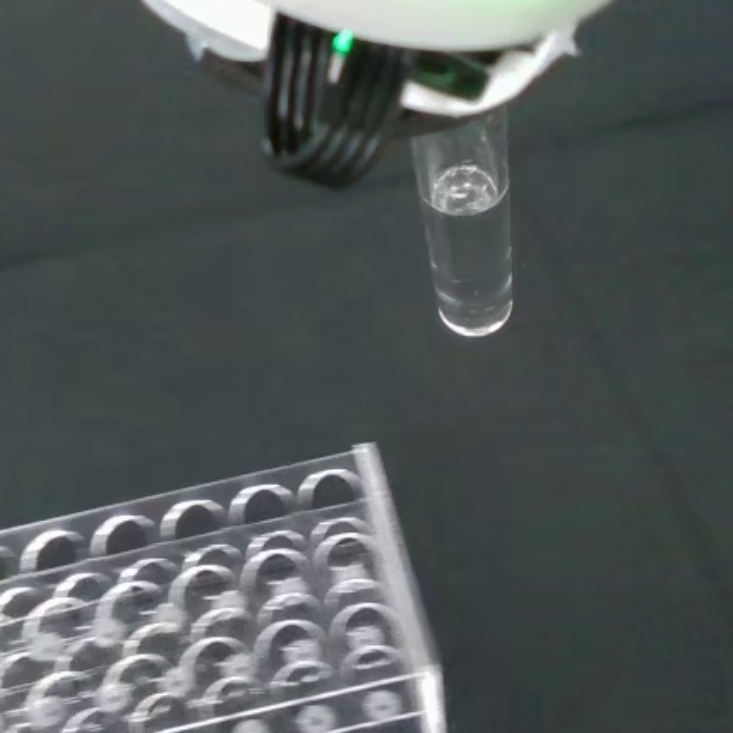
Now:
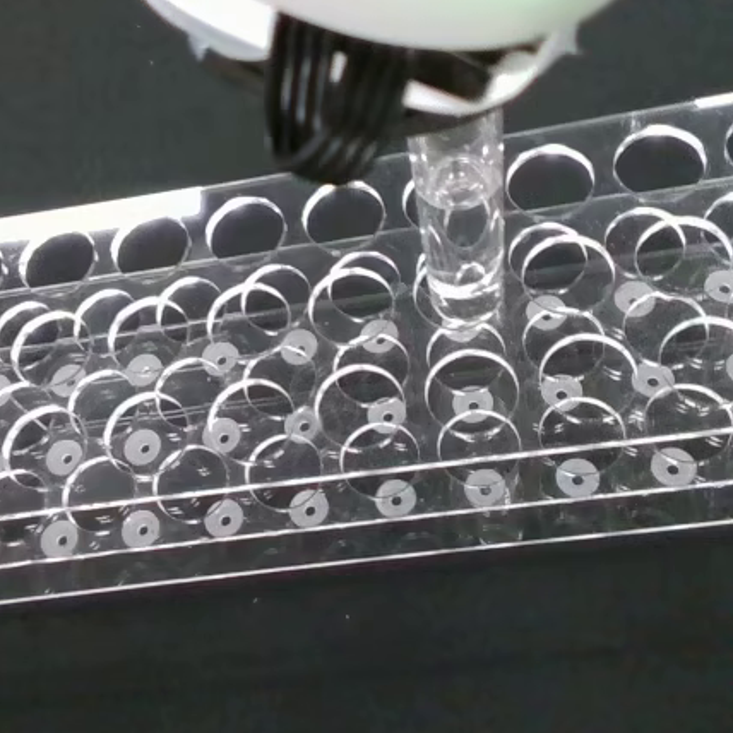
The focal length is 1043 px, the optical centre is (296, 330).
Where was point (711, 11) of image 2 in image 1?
[343, 368]
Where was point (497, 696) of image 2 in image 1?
out of view
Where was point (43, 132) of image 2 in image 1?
out of view
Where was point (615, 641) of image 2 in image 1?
out of view
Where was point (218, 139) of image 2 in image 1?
out of view
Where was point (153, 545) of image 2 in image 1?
out of view
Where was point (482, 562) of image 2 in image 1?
out of view
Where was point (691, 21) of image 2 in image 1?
[330, 375]
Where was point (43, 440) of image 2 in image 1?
out of view
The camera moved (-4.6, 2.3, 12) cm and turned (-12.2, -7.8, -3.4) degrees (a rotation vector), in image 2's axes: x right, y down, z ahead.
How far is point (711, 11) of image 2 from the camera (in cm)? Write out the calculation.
Same point in image 1: (343, 368)
Lens distortion: small
With the camera's turn undone = (343, 368) rotated by (12.2, 7.8, 3.4) degrees = (494, 150)
Disparity in x = 494 - 711 = -217 px
Pixels from centre = 494 - 296 = 198 px
Depth = (focal length · move right - pixels from centre · move ahead) / disparity = (1043 · (-4.6) - 198 · 12) / (-217) = (-4797.8 - 2376) / (-217) = -7173.8 / (-217) = 33.1 cm
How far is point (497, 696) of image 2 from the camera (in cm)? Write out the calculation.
Same point in image 1: out of view, so can't triangulate
Depth ≈ 26.0 cm
